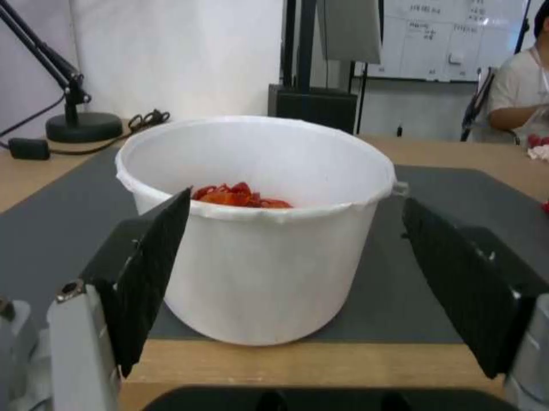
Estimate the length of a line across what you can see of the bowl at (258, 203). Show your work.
Real size: about 21.9 cm
Edge pixels: (250, 116), (271, 344)
Size in the image = sqrt((271 - 250)^2 + (344 - 116)^2) = 229 px
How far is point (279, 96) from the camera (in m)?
0.617
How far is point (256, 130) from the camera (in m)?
0.352
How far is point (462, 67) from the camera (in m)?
2.613
